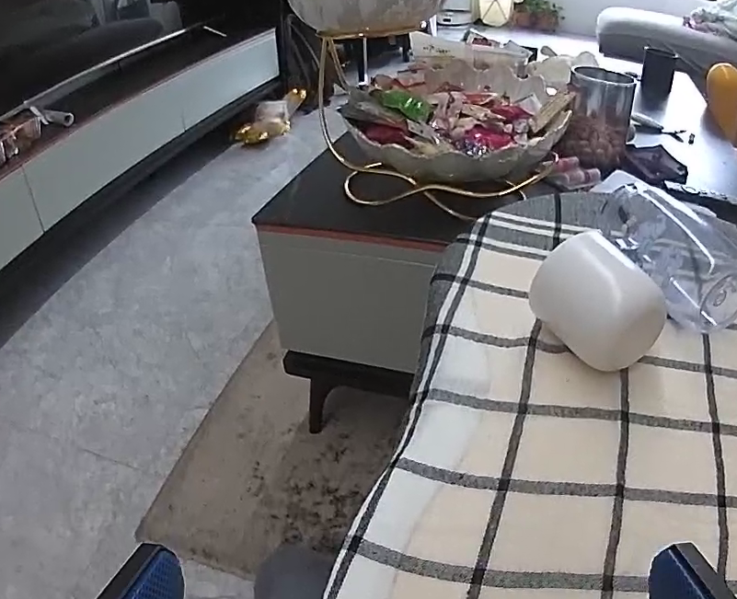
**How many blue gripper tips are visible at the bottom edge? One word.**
Two

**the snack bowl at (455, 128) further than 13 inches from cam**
yep

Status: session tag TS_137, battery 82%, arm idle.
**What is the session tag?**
TS_137

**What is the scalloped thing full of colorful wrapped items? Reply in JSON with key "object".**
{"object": "bowl"}

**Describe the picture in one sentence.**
A living room seen from a gripper camera, with a low table holding assorted items, a plaid cloth in front, and a long low cabinet along the left.

